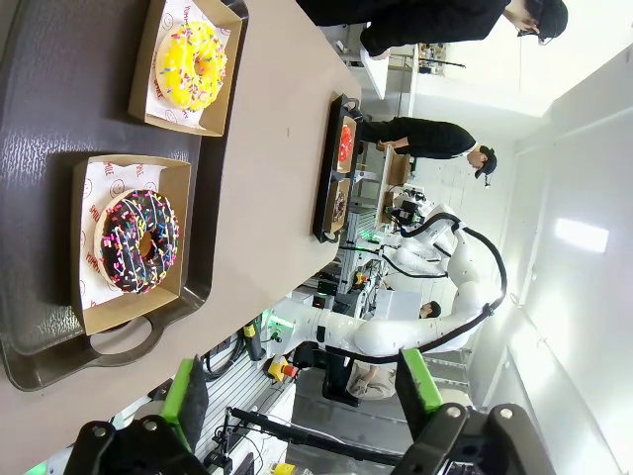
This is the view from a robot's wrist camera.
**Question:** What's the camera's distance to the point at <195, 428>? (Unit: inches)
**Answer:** 4.3in

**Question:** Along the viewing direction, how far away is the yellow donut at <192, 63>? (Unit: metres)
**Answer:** 0.299m

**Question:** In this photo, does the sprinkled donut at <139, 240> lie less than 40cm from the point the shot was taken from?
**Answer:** yes

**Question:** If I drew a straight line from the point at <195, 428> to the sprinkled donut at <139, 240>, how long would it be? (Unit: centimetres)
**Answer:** 22.0cm

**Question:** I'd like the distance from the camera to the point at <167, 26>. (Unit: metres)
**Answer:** 0.285m

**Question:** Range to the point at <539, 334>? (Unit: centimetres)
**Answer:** 310.7cm

